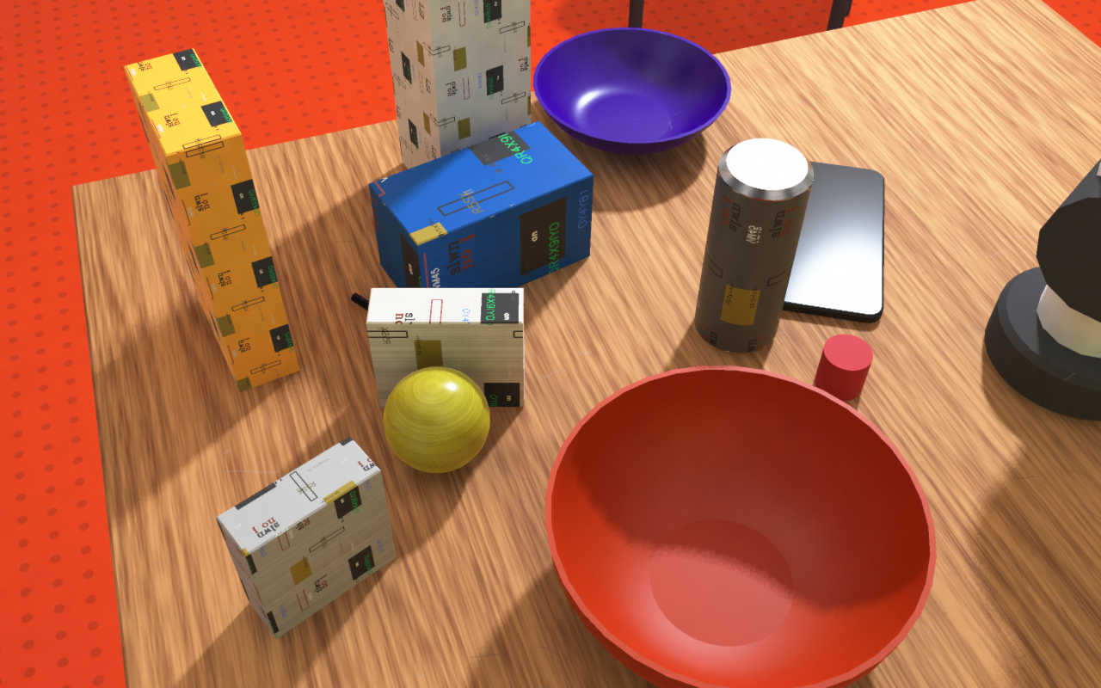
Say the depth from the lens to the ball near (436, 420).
590mm

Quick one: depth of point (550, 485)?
543mm

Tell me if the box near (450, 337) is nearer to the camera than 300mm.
No

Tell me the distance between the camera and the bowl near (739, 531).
602mm

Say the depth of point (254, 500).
521mm

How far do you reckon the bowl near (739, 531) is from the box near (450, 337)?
193mm

